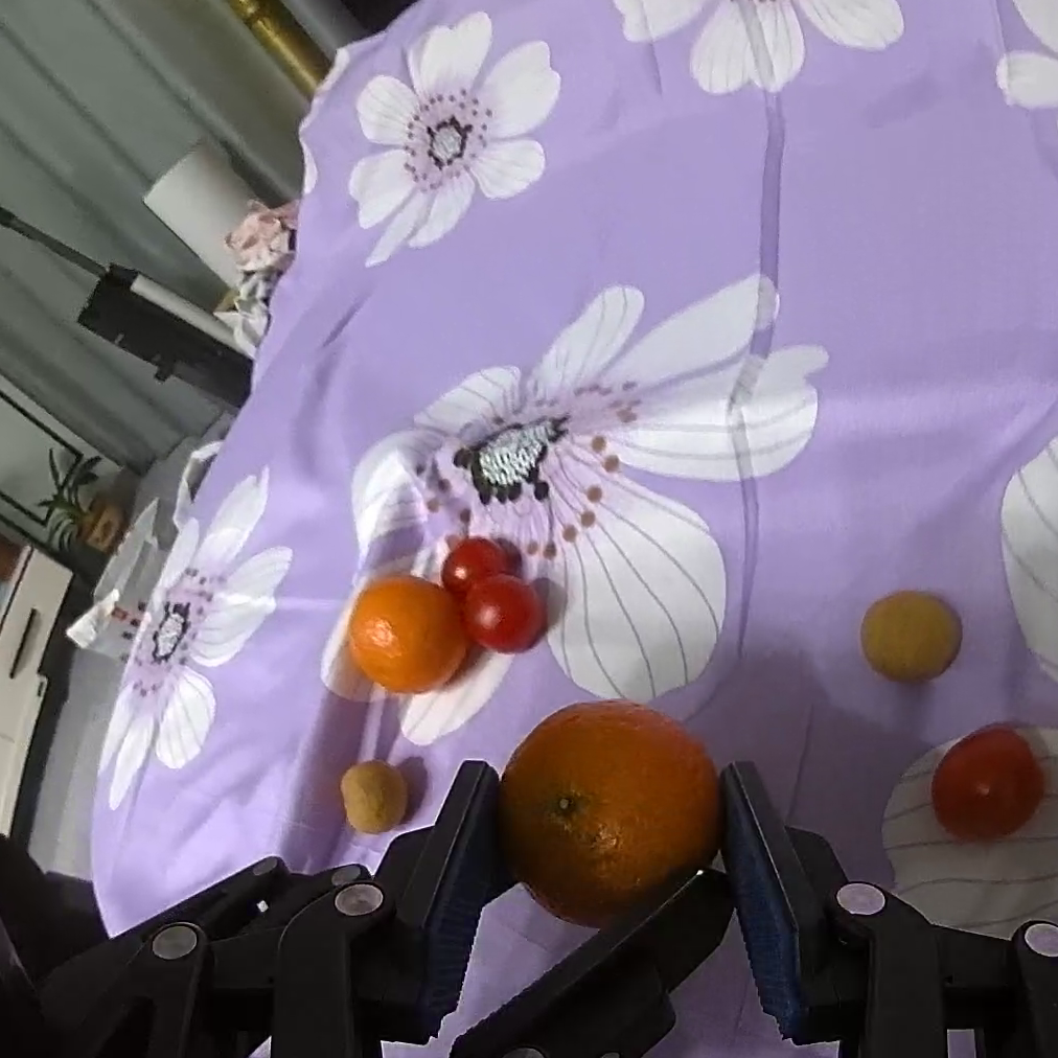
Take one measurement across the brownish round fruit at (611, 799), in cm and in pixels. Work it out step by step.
Real size ≈ 3.9 cm
Edges: (509, 861), (701, 746)
Size in pixels = √((701 - 509)² + (861 - 746)²) = 224 px
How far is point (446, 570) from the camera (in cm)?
24.2
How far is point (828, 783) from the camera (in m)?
0.166
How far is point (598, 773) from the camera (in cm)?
10.2
